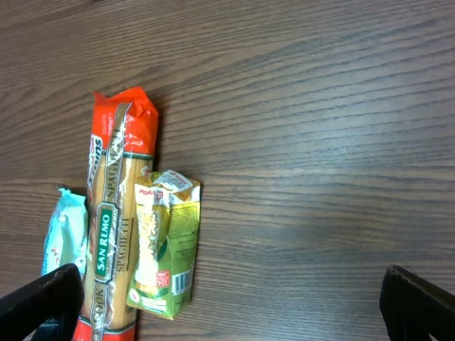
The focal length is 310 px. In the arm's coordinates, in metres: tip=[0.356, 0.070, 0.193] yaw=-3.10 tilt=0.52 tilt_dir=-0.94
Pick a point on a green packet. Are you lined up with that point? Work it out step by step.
Green packet: at (167, 193)
Where the gripper would land: (297, 206)
Error right in the image ≈ -0.114 m
Error up in the image ≈ 0.012 m
Image right, in the arm's axes = (cos(yaw), sin(yaw)) = (cos(-3.10), sin(-3.10)) = (-0.999, -0.042)
Image up, in the arm's axes = (-sin(yaw), cos(yaw)) = (0.042, -0.999)
Move = error right × image right + error up × image up = -0.114 × (-0.999, -0.042) + 0.012 × (0.042, -0.999) = (0.114, -0.007) m
Target = tip + move = (0.356, 0.070) + (0.114, -0.007) = (0.470, 0.063) m
Distance to move = √(0.114² + (-0.007)²) = 0.114 m
Lined up (within 0.02 m)? 0.114 ≥ 0.02, so no
